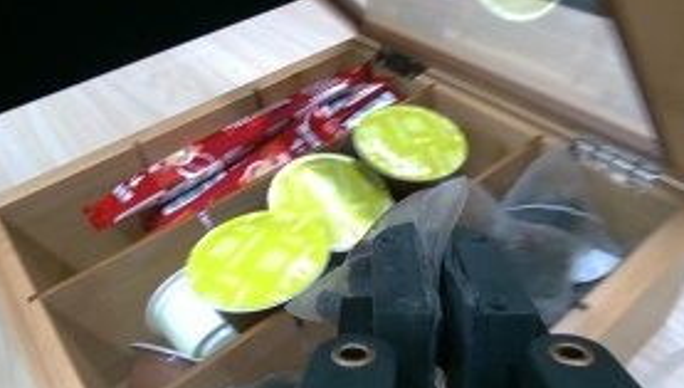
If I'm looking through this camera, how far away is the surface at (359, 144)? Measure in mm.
249 mm
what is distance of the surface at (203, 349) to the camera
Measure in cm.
20.9 cm
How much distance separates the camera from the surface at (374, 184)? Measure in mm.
242 mm
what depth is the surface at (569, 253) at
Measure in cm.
20.0 cm
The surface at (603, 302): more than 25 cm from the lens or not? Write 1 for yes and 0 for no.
0
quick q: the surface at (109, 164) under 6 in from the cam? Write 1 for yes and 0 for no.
0
